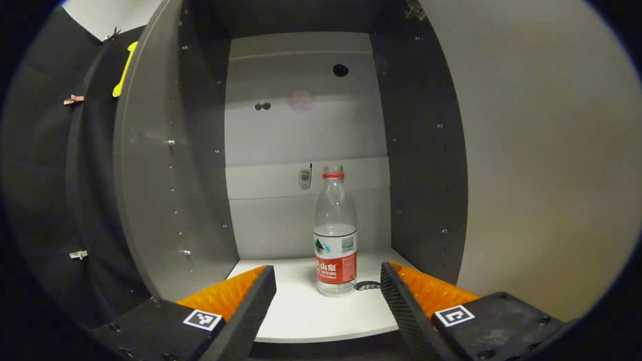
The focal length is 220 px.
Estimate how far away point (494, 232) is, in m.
0.158
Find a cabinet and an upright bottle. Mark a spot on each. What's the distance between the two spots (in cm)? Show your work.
Cabinet: pixel (173, 139), depth ≈ 24.4 cm
Upright bottle: pixel (335, 231), depth ≈ 28.4 cm
Offset across the image ≈ 25.7 cm
Depth offset = 28.4 - 24.4 = 4.0 cm
Straight-line distance = sqrt(offset across the image^2 + depth offset^2) = sqrt(25.7^2 + 4.0^2) = 26.0 cm
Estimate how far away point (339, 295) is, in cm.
28.8
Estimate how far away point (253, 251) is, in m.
0.443
